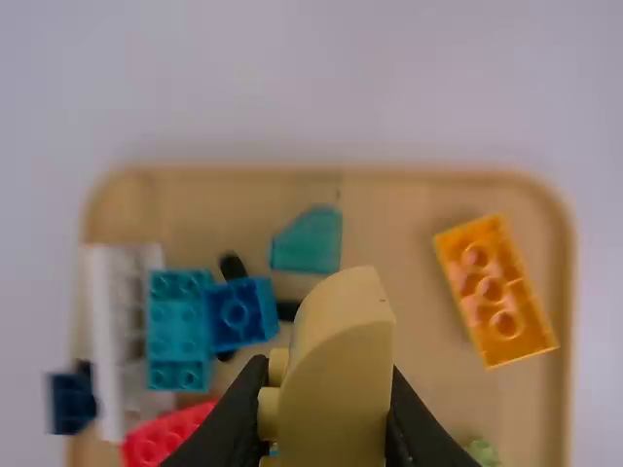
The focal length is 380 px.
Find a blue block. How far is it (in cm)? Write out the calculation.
Pixel: (240, 306)
Edges: (207, 320), (275, 306)
Apparent size = sqrt((275 - 207)^2 + (320 - 306)^2) = 69 px
Real size: about 3.5 cm
Distance = focal length * real size / apparent size = 380 * 3.5 / 69 = 19.3 cm
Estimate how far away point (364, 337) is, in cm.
6.5
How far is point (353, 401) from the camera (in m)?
0.067
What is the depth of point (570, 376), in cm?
18.3
